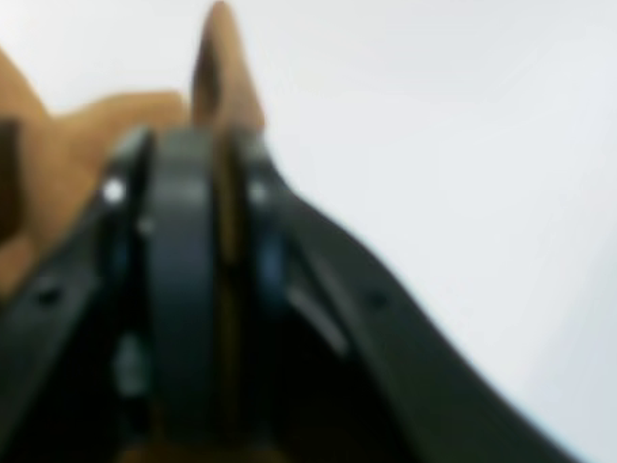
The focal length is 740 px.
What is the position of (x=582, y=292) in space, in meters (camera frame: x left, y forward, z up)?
(-0.105, 0.306, -0.024)

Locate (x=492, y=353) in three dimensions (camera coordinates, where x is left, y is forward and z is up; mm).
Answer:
(-66, 281, -45)

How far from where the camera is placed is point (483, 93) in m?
0.33

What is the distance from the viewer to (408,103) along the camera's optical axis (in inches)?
12.23

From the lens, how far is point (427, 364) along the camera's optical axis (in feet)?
0.25

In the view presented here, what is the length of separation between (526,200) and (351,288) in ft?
0.79

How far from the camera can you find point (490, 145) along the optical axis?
1.040 feet

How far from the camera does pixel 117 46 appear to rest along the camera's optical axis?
0.27m

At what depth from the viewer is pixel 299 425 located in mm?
95

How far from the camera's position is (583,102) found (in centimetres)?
34.5

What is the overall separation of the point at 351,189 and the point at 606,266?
11.0 cm

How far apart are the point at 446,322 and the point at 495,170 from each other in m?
0.07

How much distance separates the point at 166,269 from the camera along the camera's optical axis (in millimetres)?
95

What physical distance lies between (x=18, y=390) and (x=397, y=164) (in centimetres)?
24.1

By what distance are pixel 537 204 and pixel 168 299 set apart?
24.5cm

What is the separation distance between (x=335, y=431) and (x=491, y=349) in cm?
21.0

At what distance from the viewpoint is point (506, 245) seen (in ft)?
0.99

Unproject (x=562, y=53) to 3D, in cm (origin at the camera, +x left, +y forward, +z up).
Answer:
(-11.1, 35.1, 7.9)
